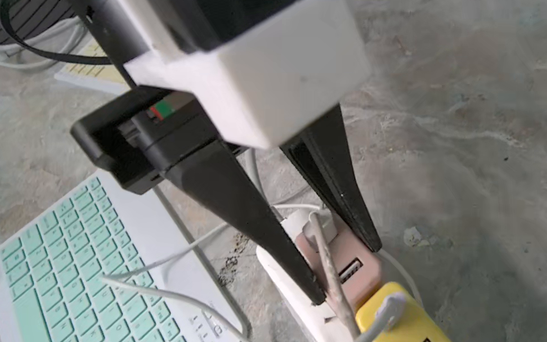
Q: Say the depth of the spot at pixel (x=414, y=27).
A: About 14.7 inches.
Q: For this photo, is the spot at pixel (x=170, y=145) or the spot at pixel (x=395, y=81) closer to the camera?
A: The spot at pixel (x=170, y=145).
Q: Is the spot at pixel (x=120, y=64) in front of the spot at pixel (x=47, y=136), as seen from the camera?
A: Yes.
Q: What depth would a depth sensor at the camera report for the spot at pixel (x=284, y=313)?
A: About 10.9 inches.
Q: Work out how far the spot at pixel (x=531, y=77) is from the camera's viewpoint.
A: About 11.2 inches.
